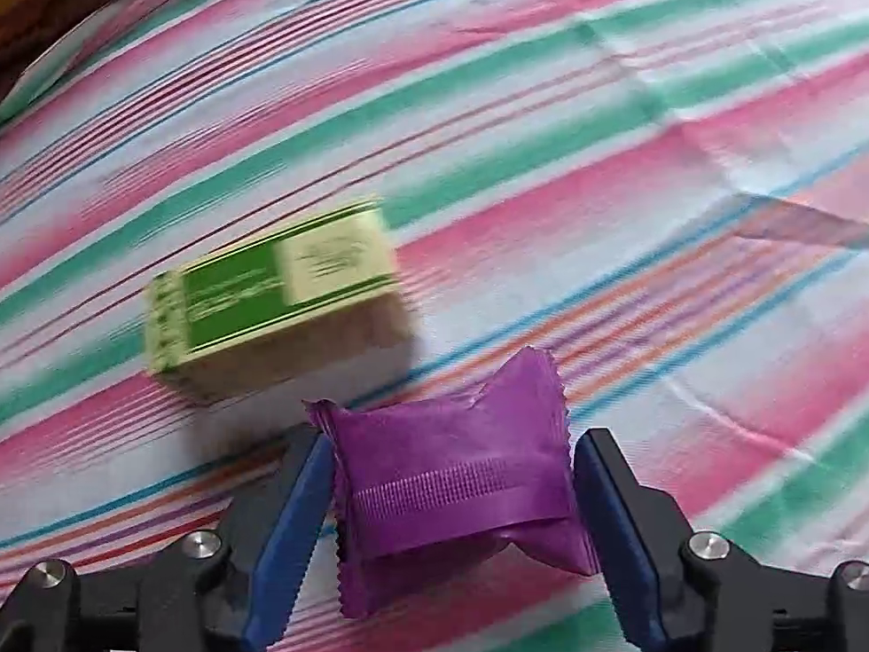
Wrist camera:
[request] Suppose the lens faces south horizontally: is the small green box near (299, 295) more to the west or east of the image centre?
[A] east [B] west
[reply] A
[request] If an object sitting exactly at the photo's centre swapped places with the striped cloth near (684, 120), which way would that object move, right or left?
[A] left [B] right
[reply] B
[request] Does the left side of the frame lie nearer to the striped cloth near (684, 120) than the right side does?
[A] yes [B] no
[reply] B
